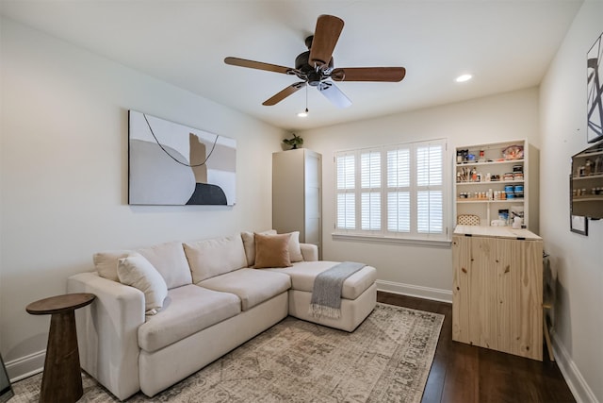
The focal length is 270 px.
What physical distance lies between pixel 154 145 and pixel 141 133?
6.4 inches

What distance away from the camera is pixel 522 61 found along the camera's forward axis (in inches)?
103

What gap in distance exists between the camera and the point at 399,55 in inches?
98.5

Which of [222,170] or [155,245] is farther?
[222,170]

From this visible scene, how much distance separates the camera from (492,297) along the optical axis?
246cm

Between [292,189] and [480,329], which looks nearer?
[480,329]

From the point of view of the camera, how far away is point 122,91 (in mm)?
2695

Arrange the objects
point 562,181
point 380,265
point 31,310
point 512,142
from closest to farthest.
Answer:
point 31,310, point 562,181, point 512,142, point 380,265

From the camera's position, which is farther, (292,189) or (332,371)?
(292,189)

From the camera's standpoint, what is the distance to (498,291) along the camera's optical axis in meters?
2.44

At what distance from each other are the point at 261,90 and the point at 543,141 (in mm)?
3181

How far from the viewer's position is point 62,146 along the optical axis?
2311 millimetres

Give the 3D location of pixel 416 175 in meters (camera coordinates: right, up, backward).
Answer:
(1.66, 0.38, -3.92)

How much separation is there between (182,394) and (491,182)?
148 inches

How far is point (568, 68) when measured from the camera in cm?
214

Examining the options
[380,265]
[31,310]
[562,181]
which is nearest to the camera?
[31,310]

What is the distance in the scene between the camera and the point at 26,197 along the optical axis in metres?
2.12

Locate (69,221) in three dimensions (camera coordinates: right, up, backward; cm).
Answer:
(-200, -17, -234)

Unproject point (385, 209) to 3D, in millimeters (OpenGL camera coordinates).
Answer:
(1292, -115, -4168)

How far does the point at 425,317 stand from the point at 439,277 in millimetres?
815

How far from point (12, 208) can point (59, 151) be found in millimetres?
548

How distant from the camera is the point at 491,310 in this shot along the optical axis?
2.47 m

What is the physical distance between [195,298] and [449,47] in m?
3.08
